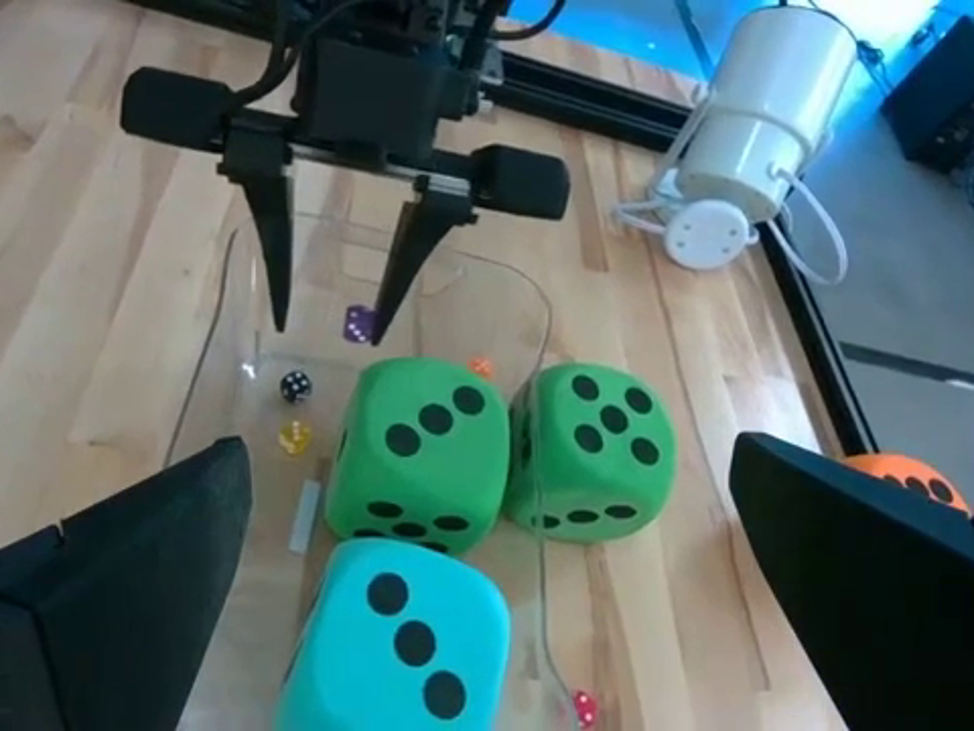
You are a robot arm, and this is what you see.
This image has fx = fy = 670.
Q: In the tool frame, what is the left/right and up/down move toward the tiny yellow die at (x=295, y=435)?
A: 3.9 inches to the left; 4.6 inches down.
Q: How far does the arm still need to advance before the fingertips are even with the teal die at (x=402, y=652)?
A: 4.0 inches.
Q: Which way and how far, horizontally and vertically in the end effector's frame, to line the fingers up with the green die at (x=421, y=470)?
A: 0.9 inches to the left; 3.7 inches down.
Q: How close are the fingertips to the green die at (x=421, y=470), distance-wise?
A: 7.7 inches.
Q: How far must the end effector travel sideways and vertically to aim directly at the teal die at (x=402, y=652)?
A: 1.1 inches to the left; 5.4 inches down.
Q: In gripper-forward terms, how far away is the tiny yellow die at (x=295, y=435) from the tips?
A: 9.8 inches.
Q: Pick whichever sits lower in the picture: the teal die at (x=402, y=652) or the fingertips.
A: The teal die at (x=402, y=652).
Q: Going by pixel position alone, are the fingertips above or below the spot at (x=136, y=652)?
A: Above.
